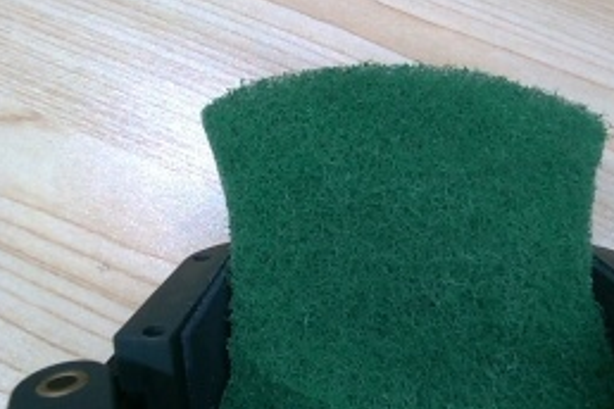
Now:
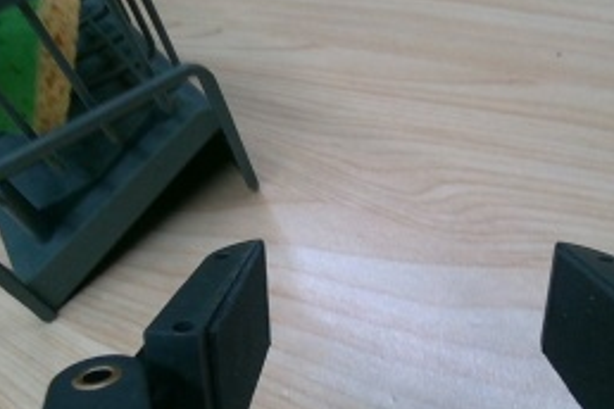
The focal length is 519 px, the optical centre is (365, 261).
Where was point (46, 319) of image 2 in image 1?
out of view
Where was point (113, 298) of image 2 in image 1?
out of view
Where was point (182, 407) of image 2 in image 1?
on the gripper
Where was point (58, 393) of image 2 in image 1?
on the gripper
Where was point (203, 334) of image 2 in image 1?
on the gripper
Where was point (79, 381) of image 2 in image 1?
on the gripper
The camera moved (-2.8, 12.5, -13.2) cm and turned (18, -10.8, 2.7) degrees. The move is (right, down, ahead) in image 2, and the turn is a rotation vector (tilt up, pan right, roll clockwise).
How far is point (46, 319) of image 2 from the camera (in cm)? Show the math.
In image 1: out of view, so can't triangulate
Depth by eye ~ 18.8 cm
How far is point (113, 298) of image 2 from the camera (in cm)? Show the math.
In image 1: out of view, so can't triangulate
Depth by eye ~ 19.1 cm
